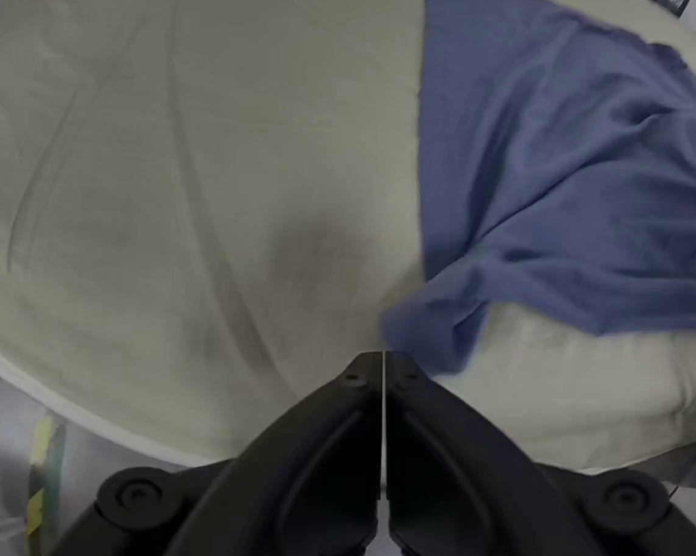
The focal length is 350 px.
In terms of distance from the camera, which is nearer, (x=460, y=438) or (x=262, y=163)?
(x=460, y=438)

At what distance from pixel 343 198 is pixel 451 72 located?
0.155 meters

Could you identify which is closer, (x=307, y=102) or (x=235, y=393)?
(x=235, y=393)

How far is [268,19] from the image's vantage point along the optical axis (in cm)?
25.3

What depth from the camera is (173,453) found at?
171 mm

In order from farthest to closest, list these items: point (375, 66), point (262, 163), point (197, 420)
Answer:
point (375, 66) → point (262, 163) → point (197, 420)

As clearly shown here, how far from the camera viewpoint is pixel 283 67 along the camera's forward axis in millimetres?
231

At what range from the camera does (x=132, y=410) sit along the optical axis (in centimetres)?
16.7

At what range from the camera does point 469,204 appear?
20.3 centimetres

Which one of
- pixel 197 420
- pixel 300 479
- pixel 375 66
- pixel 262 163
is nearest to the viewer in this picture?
pixel 300 479

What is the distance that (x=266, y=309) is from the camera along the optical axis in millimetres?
178

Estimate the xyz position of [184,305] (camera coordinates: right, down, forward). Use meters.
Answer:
(-0.087, 0.018, 0.175)

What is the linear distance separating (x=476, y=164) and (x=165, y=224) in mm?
200

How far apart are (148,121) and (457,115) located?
22.8 cm

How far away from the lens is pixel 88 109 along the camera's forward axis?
0.206 meters

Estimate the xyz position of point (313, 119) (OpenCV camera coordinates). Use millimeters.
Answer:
(-25, -105, 216)

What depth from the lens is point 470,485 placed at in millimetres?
58

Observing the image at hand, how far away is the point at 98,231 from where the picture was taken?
179 mm

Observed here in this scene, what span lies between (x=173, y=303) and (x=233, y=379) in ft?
0.167

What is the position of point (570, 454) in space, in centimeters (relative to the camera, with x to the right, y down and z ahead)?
(13.2, 11.9, 17.3)

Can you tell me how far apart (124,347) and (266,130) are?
15.9 cm

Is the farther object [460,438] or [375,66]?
[375,66]

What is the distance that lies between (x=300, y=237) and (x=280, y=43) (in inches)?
7.14
